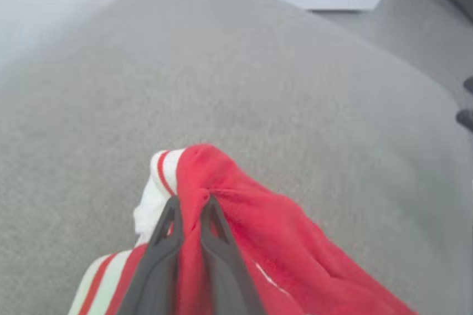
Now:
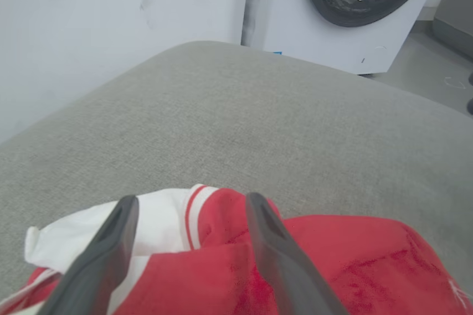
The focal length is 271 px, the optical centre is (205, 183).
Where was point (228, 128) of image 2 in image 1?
[228, 100]
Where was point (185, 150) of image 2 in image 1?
[187, 125]
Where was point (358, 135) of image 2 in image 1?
[348, 112]
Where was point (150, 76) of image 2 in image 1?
[139, 22]
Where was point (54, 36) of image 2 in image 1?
out of view
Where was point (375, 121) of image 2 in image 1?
[364, 96]
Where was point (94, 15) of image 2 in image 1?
out of view
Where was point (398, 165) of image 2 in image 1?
[378, 146]
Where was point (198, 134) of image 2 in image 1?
[199, 107]
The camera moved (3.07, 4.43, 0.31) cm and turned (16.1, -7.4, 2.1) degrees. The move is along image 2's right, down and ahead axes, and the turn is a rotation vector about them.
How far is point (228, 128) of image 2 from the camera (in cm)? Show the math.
Same point in image 1: (228, 100)
Lens distortion: small
With the camera's turn undone = (228, 100) rotated by (-16.1, 7.4, -2.1) degrees = (261, 177)
Parallax in y = 177 - 128 = 49 px
Pixels from centre = 177 - 183 = -6 px
Depth = (focal length · move down - pixels from centre · move ahead) / parallax = (271 · 4.43 - (-6) · 0.31) / 49 = (1200.53 - (-1.86)) / 49 = 1202.39 / 49 = 24.5 cm
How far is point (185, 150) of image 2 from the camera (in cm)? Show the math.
Same point in image 1: (187, 125)
Lens distortion: small
With the camera's turn undone = (187, 125) rotated by (-16.1, 7.4, -2.1) degrees = (222, 202)
Parallax in y = 202 - 150 = 52 px
Pixels from centre = 202 - 183 = 19 px
Depth = (focal length · move down - pixels from centre · move ahead) / parallax = (271 · 4.43 - 19 · 0.31) / 52 = (1200.53 - 5.89) / 52 = 1194.64 / 52 = 23.0 cm
